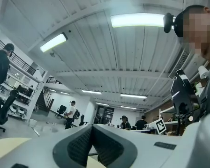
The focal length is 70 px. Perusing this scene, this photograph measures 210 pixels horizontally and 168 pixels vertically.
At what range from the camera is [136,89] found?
3462 millimetres

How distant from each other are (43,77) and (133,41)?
399.5cm

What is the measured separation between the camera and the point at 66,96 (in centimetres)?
503.5

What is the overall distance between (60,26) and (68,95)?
495.0 cm

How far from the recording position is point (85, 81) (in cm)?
373.6

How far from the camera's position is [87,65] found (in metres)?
2.55

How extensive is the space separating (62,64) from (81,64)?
97.7 centimetres

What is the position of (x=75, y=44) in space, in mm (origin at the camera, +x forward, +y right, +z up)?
(1769, -809, 1166)

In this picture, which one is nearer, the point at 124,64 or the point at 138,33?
the point at 138,33

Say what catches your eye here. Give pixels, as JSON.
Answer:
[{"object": "office chair", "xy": [2, 109]}]

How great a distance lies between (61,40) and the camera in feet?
4.20

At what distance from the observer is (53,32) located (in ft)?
4.03

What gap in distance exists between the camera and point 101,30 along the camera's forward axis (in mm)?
1382

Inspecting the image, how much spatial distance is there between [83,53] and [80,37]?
548 mm

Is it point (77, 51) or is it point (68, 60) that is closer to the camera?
point (77, 51)

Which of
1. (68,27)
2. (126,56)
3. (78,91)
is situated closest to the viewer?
(68,27)

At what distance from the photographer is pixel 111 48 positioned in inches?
71.13

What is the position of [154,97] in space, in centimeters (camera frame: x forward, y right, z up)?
(365.2, 280.8, -68.8)
